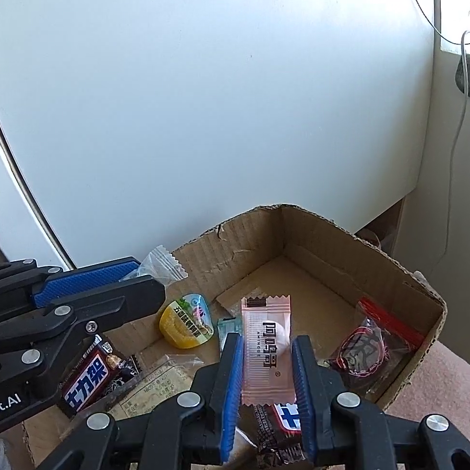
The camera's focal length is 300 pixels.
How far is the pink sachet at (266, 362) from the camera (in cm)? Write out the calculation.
True size ≈ 4.7 cm
Endpoints: (265, 297), (268, 404)
Size in the image = √((268 - 265)² + (404 - 297)²) = 107 px
Depth = focal length · true size / size in the image = 300 · 4.7 / 107 = 13.2 cm
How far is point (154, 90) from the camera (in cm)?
18.0
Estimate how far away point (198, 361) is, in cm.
21.0
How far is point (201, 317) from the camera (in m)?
0.23
